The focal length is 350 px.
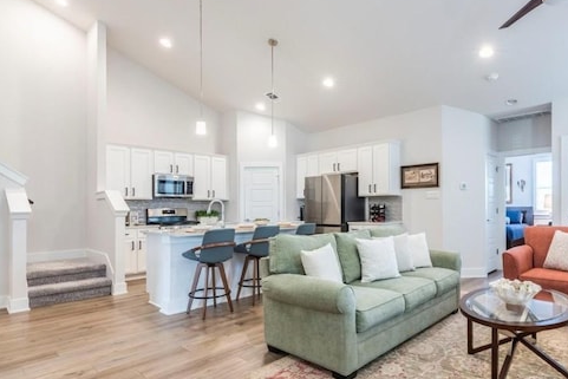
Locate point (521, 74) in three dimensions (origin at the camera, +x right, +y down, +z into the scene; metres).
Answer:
(3.20, -1.54, 4.44)

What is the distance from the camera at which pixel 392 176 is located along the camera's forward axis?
5.86m

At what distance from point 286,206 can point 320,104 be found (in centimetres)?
222

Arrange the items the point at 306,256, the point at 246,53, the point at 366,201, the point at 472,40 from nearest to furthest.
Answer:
the point at 306,256, the point at 472,40, the point at 246,53, the point at 366,201

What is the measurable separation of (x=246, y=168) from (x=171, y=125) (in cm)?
167

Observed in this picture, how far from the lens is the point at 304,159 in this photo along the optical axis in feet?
24.0

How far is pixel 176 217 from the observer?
22.2ft

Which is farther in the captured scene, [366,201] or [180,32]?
[366,201]

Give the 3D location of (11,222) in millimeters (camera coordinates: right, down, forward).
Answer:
(-3177, 397, 4464)

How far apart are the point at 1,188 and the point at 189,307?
276 cm

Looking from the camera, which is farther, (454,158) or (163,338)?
(454,158)

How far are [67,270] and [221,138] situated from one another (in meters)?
3.81

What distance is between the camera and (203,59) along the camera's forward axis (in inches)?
238

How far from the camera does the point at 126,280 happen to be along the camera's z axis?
234 inches

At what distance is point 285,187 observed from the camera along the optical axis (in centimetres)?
734

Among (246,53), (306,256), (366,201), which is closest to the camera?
(306,256)

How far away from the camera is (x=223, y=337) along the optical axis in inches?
131

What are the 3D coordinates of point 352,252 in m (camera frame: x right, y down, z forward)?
(0.68, 0.61, 3.34)

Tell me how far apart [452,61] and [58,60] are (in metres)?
6.06

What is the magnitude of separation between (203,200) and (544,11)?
20.0 feet

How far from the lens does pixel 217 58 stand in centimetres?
586

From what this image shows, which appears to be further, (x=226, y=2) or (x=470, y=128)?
(x=470, y=128)

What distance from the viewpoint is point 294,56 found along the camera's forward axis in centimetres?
518
